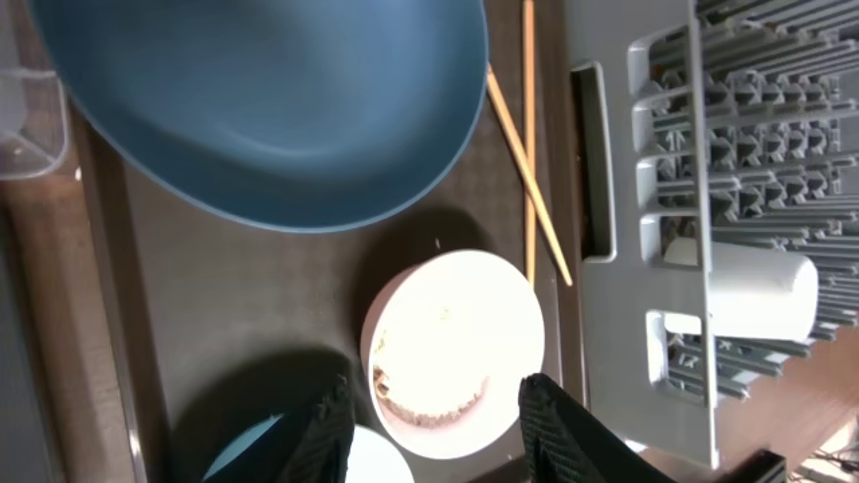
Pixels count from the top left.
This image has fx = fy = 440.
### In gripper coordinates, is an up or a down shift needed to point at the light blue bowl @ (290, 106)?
Up.

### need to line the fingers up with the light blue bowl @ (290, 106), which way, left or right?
Left.

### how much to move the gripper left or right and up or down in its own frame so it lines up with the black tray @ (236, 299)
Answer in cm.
Left 10.4 centimetres, down 5.8 centimetres.

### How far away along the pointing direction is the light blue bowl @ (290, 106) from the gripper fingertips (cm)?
17.8 centimetres.

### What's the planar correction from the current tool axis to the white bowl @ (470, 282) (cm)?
Right 2.5 centimetres, down 7.5 centimetres.

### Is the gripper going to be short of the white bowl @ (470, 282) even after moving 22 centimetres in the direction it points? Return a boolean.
False

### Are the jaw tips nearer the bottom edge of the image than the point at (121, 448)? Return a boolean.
False.

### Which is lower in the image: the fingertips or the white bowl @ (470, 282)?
The fingertips.

